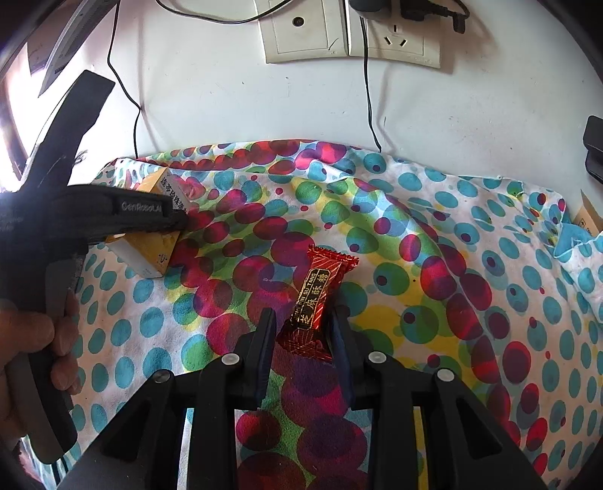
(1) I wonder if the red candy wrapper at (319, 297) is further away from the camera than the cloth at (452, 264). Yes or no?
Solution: no
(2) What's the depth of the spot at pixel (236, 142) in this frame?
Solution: About 26.2 cm from the camera.
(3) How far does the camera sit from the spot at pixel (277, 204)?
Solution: 20.2 cm or so.
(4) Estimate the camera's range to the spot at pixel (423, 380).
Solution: Approximately 6.7 cm.
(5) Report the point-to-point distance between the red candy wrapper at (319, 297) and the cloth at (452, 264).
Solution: Somewhere around 10.2 cm.
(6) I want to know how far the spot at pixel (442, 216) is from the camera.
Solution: It's 17.1 cm away.
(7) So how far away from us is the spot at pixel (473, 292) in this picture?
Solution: Estimated at 12.3 cm.
